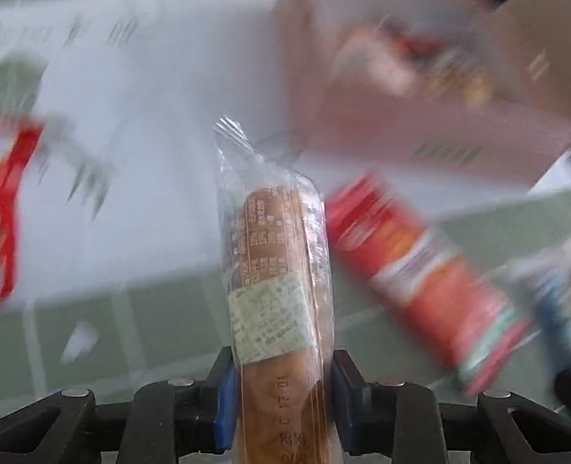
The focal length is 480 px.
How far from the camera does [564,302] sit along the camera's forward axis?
0.571ft

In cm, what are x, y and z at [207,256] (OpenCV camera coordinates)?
(-4.1, 1.3, 25.3)

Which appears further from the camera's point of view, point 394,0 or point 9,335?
point 394,0

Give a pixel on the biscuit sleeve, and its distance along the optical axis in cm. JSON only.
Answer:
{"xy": [280, 271], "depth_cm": 14.0}

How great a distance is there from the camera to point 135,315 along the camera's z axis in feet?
0.73

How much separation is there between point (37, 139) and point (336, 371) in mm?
224

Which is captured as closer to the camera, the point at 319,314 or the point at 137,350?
the point at 319,314

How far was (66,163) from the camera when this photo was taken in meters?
0.27

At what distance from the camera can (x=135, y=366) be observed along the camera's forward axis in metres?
0.21

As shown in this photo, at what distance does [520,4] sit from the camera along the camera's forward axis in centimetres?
99.1

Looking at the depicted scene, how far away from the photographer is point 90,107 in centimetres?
29.4

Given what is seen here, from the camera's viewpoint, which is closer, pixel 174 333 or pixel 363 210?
pixel 174 333

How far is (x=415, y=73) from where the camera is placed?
1.200 feet

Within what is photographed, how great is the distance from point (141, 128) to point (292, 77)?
4.75 inches

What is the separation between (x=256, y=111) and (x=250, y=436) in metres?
0.25

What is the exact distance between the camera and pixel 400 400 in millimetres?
94

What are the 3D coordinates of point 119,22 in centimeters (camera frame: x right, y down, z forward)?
(-13.6, -17.4, 35.6)

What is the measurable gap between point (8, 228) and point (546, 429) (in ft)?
0.78
